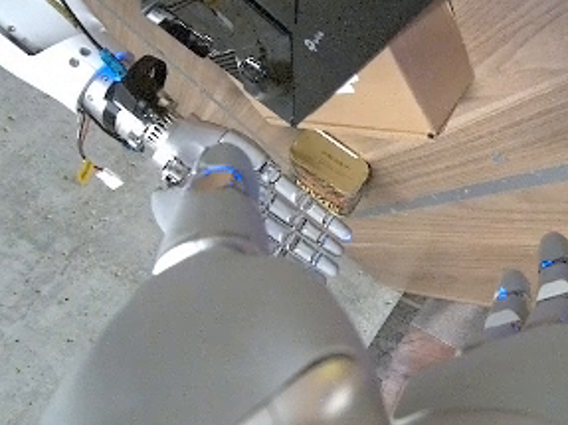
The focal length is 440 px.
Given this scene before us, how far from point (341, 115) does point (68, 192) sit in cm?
65.2

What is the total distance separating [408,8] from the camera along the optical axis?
7.41 inches

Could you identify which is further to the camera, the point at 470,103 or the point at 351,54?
the point at 470,103

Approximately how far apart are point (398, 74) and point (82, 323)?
0.760m

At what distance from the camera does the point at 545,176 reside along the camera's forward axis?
32.9 centimetres

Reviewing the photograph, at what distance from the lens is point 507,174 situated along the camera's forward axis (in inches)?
14.29

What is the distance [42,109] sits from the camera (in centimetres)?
87.9

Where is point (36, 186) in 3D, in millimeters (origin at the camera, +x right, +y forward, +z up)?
(-374, 869, 38)

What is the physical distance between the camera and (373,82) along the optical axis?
0.953 ft

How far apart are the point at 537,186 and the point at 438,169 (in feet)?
0.369

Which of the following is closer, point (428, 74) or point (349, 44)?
point (349, 44)

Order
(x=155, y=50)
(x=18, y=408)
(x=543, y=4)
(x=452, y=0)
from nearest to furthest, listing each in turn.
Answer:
(x=543, y=4), (x=452, y=0), (x=155, y=50), (x=18, y=408)

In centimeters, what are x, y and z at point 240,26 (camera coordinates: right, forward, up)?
(-2.2, 28.0, 10.1)

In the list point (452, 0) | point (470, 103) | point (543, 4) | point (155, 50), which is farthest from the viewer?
point (155, 50)

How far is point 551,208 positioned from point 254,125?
456 mm

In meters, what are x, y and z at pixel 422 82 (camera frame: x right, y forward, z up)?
(0.089, 0.273, 0.079)

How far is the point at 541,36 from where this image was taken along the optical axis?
23.6cm

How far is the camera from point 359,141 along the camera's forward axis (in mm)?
510

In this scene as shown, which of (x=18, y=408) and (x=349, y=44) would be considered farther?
(x=18, y=408)

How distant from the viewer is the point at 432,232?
0.585 m

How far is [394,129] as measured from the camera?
31.6 centimetres

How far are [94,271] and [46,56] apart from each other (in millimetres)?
453

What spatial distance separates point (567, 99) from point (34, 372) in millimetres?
871
